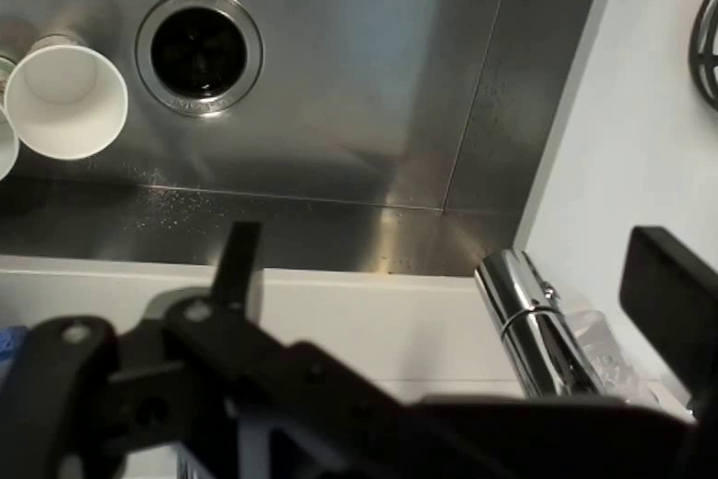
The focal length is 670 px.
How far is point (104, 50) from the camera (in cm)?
61.2
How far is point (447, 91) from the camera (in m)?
0.698
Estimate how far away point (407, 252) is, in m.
0.676
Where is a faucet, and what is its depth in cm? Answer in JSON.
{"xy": [552, 365], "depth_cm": 25.2}
